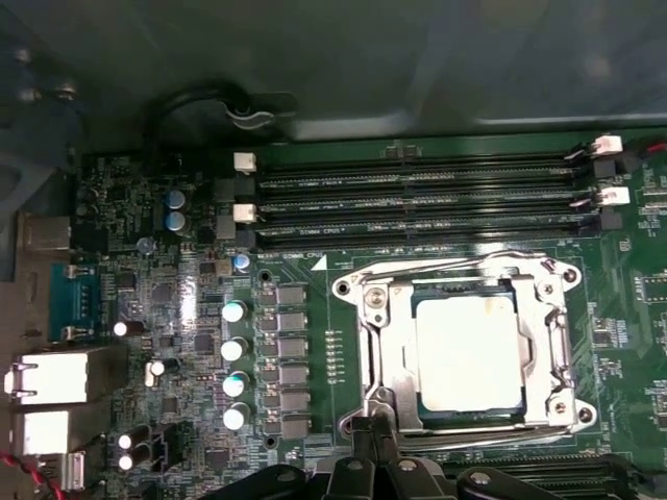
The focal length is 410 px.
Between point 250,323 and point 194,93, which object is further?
point 250,323

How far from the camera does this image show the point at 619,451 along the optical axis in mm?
162

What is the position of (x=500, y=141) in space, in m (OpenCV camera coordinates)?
(0.071, -0.049, 0.175)

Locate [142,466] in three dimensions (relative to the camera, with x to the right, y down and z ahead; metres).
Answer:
(-0.073, 0.080, 0.155)

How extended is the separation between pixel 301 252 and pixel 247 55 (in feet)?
0.252

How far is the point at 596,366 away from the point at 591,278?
0.036 meters

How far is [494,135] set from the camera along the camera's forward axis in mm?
175

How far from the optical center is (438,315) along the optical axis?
0.160 meters

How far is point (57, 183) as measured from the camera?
16.1 cm

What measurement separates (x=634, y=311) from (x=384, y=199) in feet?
0.372

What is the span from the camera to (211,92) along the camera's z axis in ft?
0.445

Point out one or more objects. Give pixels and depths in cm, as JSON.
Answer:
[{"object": "cpu cover", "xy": [558, 355], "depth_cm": 16.1}]

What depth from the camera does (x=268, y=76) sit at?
135mm

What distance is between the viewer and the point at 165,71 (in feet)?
0.413

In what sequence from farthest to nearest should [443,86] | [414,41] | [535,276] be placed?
[535,276] → [443,86] → [414,41]

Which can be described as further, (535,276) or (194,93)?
(535,276)

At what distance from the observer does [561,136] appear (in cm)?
17.5

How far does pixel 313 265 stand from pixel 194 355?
0.061 metres
